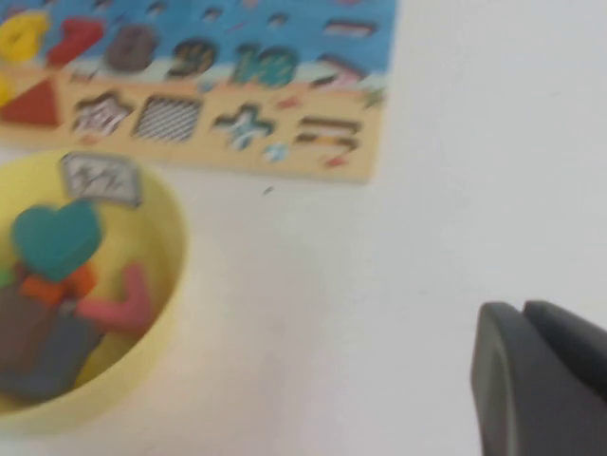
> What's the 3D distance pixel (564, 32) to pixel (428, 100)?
0.124 metres
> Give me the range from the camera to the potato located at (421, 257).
No potato visible
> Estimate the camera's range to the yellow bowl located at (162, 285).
0.269 metres
